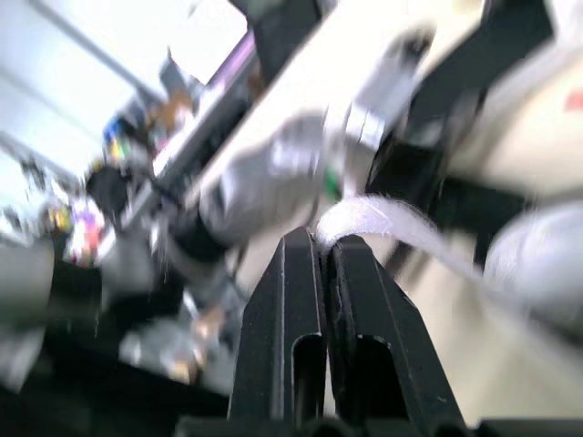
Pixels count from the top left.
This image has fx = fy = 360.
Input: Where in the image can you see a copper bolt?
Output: Not in frame
